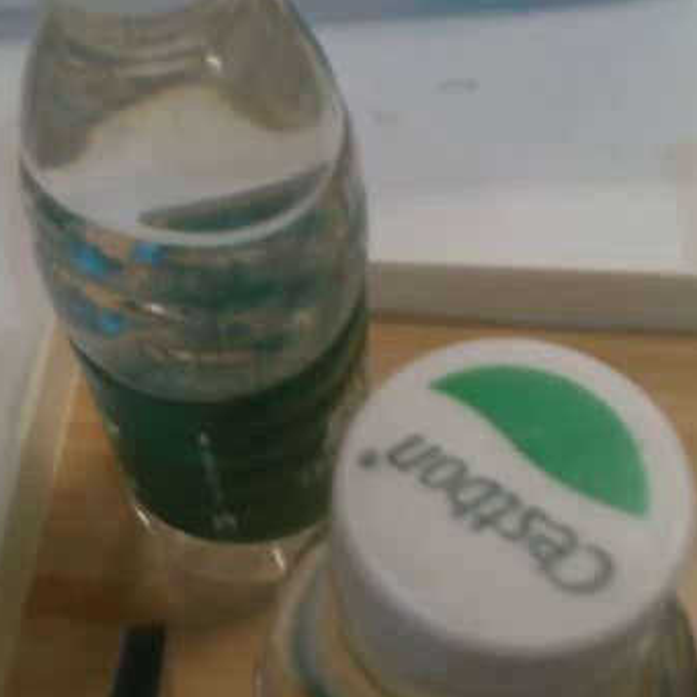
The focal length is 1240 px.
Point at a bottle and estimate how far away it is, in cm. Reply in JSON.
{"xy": [191, 183], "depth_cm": 18.6}
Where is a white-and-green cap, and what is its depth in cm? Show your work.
Position in the image: (515, 505)
Edges: (334, 505), (692, 539)
Apparent size = √((692 - 334)² + (539 - 505)²) = 360 px
Physical size ≈ 3.0 cm
Depth = focal length · physical size / apparent size = 1240 · 3.0 / 360 = 10.3 cm
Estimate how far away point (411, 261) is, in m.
0.34
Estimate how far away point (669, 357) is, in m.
0.33
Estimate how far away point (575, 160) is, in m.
0.37
